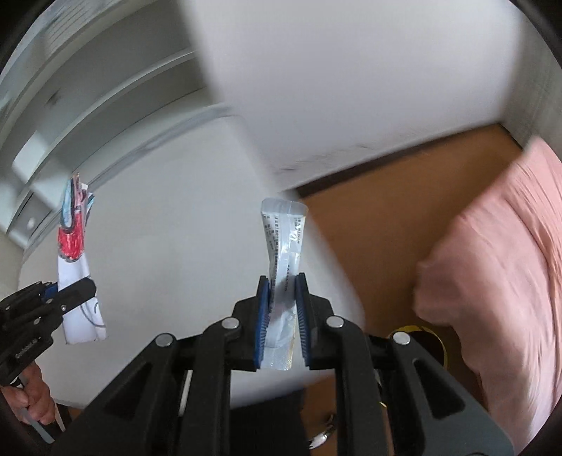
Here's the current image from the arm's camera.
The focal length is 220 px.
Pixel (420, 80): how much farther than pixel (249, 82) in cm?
14.1 cm
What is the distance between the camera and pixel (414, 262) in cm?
75.8 cm
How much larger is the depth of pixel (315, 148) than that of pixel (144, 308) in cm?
61.0 cm
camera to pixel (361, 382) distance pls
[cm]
4.7 cm
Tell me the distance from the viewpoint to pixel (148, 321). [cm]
17.1 cm
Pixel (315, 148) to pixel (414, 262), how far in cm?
61.3 cm
